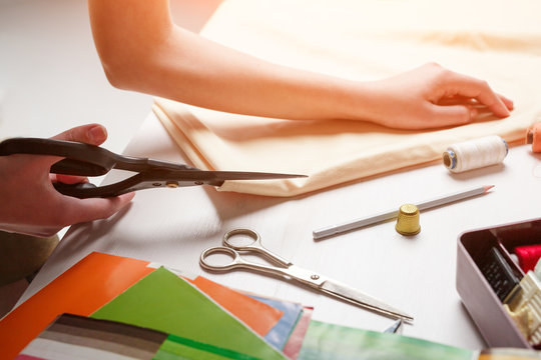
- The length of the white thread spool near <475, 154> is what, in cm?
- About 5.9 centimeters
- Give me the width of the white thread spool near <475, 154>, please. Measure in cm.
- About 2.5 centimeters
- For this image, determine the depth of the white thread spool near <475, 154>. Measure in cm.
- About 75.0 centimeters
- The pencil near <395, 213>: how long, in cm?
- About 15.8 centimeters
